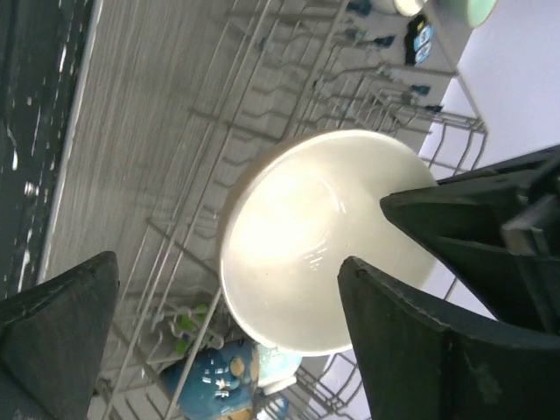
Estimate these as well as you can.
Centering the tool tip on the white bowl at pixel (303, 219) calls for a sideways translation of 0.043 m right.
